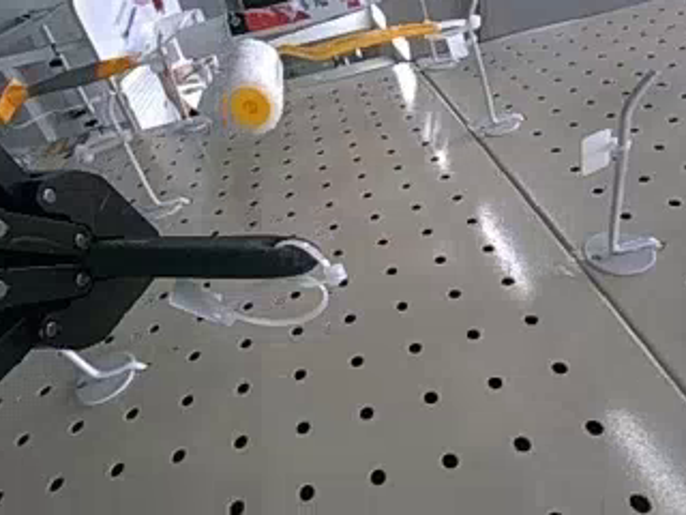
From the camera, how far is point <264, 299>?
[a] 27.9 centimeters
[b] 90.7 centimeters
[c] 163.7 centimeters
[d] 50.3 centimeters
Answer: a
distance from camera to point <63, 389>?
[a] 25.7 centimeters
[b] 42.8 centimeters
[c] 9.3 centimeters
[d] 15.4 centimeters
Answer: a
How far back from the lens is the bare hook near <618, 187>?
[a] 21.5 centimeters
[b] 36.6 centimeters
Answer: a
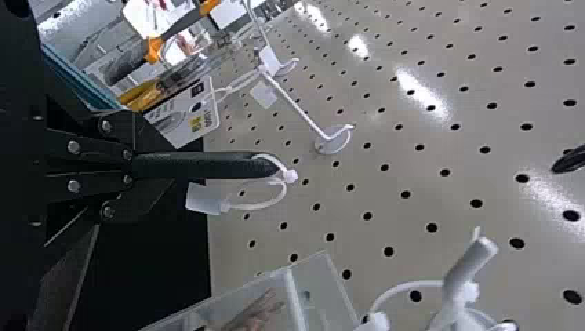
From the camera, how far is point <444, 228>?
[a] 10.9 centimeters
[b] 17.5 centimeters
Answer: b
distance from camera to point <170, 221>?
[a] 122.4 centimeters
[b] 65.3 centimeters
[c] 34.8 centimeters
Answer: c
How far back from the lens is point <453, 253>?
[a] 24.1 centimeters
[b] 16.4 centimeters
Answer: b
